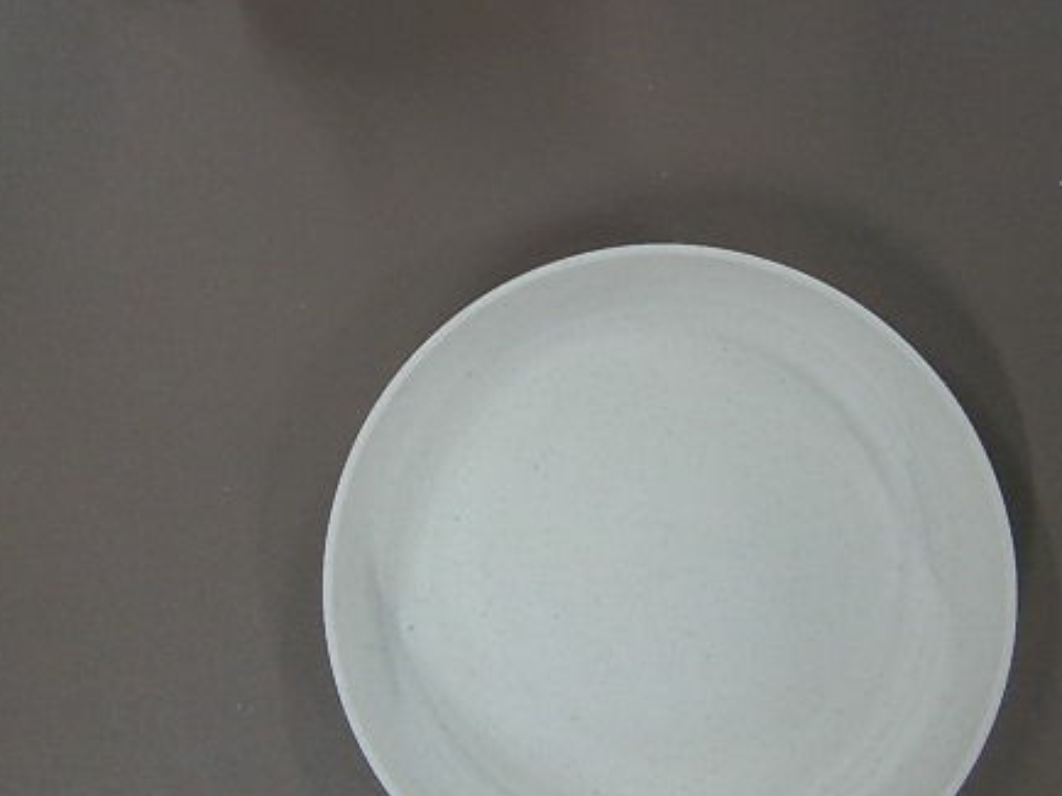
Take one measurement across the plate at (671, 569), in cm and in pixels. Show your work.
Real size ≈ 20.1 cm
Opposite edges: (326, 551), (1011, 551)
Apparent size = 1011 − 326 = 685 px
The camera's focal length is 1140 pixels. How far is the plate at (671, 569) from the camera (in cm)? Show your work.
Depth = focal length × real size ÷ apparent size = 1140 × 20.1 ÷ 685 = 33.5 cm
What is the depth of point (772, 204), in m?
0.364
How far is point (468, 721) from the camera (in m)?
0.352
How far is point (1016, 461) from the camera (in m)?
0.358
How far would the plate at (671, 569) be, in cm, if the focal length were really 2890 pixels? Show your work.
Depth = focal length × real size ÷ apparent size = 2890 × 20.1 ÷ 685 = 84.8 cm
